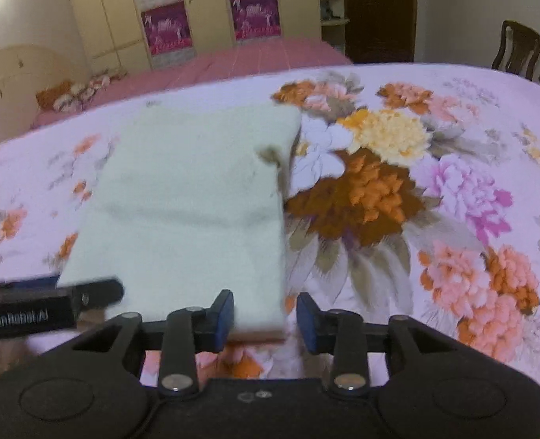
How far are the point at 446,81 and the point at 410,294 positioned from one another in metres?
0.441

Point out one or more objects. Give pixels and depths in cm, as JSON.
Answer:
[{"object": "garment", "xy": [185, 206], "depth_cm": 21.7}]

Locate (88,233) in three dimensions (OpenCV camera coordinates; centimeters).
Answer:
(-14.8, 1.0, 20.5)

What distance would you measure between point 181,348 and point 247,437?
0.120ft

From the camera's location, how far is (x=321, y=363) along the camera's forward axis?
0.154m

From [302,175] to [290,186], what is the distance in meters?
0.018

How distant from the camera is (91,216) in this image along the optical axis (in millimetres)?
217

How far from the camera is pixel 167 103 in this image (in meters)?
0.443

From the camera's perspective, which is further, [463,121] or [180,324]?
[463,121]

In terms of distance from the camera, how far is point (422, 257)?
19.3 centimetres

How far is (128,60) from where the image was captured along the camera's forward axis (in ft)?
6.762

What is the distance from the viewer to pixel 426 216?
0.714 ft

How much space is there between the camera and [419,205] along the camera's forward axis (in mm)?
228

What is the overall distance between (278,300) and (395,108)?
1.032ft

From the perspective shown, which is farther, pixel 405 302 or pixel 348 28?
pixel 348 28

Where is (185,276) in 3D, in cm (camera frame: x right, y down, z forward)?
(-5.3, 3.5, 17.5)

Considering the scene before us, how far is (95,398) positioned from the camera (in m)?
0.043

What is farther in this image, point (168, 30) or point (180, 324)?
point (168, 30)
